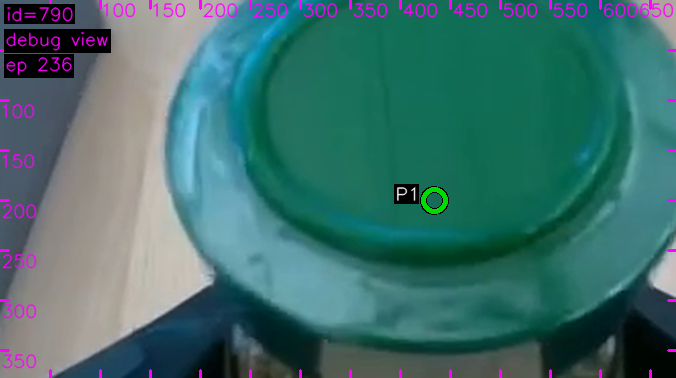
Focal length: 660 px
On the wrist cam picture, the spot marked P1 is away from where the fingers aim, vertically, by 1.4 inches up.
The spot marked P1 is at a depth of 2.1 inches.
